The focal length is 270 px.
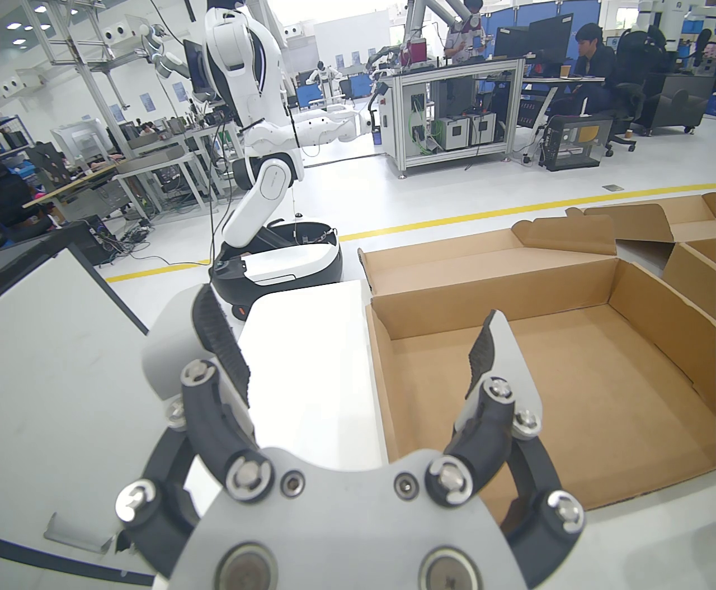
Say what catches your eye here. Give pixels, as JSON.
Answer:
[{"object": "aluminium-frame bench", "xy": [458, 112]}]

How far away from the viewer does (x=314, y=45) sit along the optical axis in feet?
13.444

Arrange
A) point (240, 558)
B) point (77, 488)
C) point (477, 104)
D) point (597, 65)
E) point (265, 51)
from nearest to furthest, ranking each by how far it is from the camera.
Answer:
point (240, 558) < point (77, 488) < point (265, 51) < point (597, 65) < point (477, 104)

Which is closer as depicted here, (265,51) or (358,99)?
(265,51)

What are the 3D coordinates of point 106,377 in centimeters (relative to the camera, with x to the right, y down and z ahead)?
(-38.6, 12.5, 40.5)

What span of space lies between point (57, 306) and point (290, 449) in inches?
15.11

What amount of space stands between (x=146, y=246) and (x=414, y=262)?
312.8cm

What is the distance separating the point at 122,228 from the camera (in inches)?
125.82

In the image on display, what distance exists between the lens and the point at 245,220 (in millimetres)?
1288

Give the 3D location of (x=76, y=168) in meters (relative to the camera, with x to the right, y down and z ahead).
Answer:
(-2.914, -1.397, 2.632)

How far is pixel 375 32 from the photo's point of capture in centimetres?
403.2

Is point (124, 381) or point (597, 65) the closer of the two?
point (124, 381)

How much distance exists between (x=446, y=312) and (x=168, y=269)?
98.14 inches

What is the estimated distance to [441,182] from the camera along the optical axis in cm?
255.7

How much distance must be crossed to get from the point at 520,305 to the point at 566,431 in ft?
0.506

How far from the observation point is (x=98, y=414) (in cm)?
38.0

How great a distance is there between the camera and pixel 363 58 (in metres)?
4.218

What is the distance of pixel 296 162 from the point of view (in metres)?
1.195
